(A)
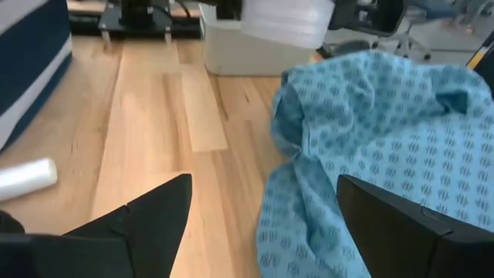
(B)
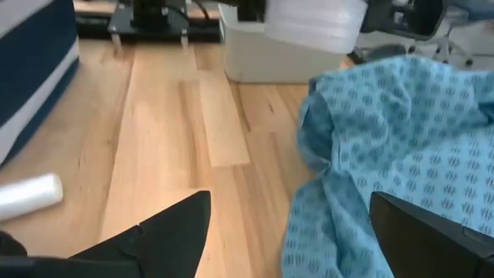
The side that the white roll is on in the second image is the left.
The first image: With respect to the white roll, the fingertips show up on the right side of the frame.
